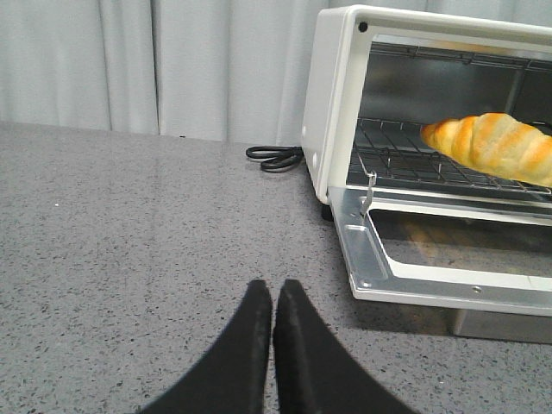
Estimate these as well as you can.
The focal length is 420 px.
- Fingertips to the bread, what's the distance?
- 13.0 in
